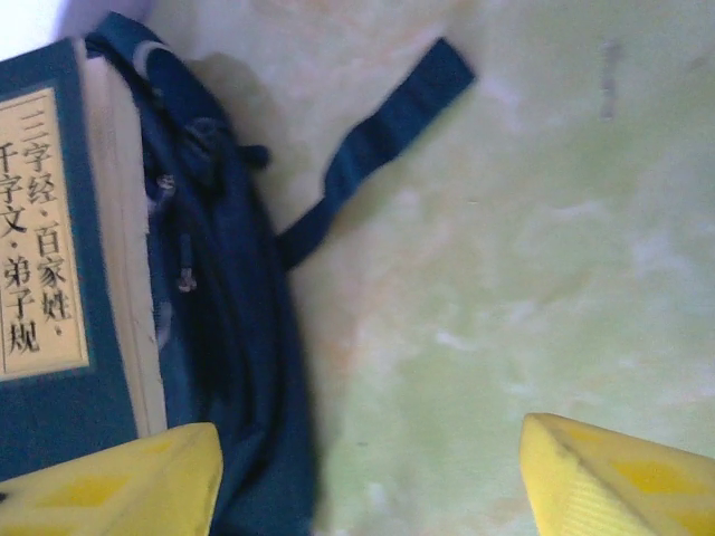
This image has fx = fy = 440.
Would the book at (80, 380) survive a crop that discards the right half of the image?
yes

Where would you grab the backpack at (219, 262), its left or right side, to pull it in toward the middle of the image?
right

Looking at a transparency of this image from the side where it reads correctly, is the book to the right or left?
left

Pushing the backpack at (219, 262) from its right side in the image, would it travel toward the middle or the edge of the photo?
the edge

